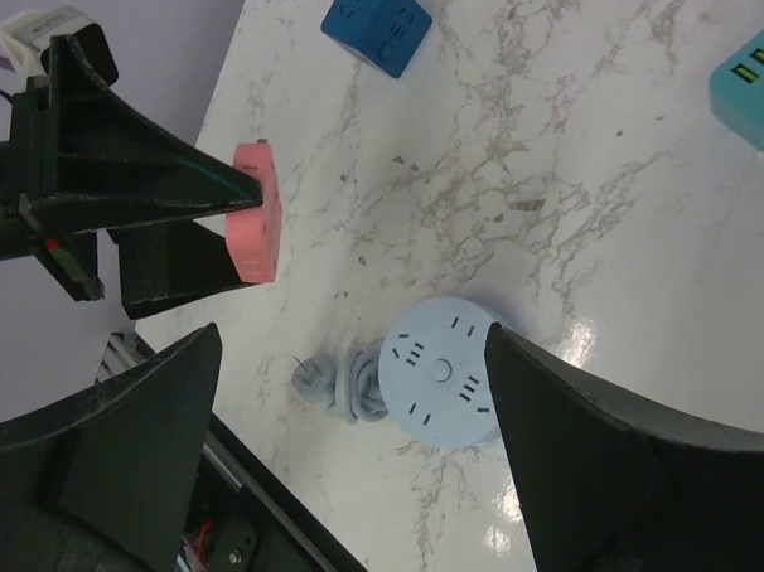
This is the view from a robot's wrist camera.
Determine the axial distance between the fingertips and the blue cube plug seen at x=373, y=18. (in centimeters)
32.6 cm
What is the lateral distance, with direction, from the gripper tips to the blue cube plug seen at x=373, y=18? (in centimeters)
1.7 cm right
